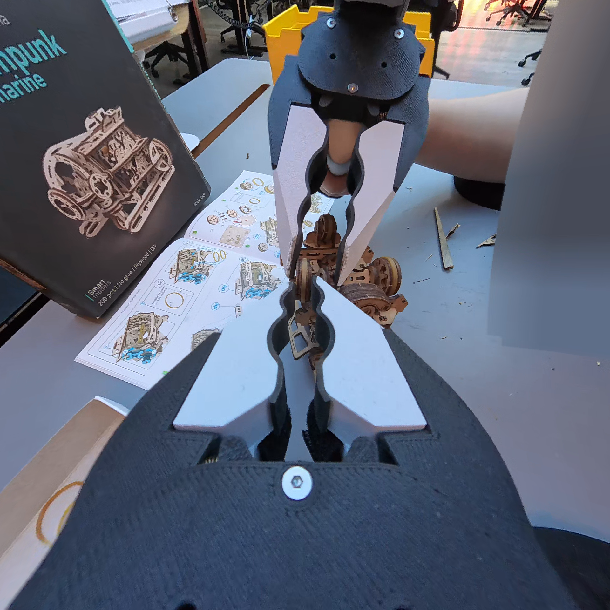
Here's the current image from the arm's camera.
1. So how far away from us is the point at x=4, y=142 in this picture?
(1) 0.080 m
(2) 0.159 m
2
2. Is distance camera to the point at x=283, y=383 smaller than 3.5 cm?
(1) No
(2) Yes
1
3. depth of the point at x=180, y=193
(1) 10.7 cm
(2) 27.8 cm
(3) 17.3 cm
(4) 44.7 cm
2
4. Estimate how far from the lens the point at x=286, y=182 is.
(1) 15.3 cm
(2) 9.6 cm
1
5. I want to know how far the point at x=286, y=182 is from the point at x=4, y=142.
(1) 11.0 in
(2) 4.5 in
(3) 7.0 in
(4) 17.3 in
3
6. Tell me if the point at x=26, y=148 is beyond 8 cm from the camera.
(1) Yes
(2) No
1
